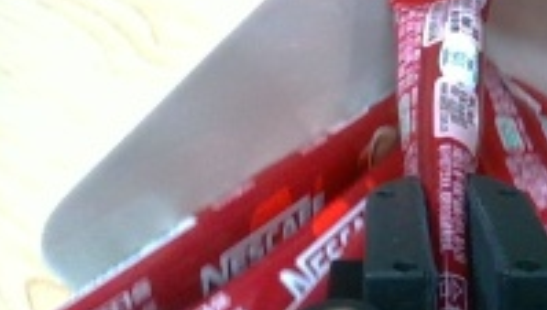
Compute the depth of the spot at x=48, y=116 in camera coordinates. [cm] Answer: 29.5 cm
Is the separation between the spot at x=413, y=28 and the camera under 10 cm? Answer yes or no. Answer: no
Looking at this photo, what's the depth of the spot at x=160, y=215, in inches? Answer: 5.0 in
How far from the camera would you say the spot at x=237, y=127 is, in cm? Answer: 13.4 cm
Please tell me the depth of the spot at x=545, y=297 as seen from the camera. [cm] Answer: 6.9 cm
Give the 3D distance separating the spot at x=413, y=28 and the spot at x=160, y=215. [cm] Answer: 6.8 cm
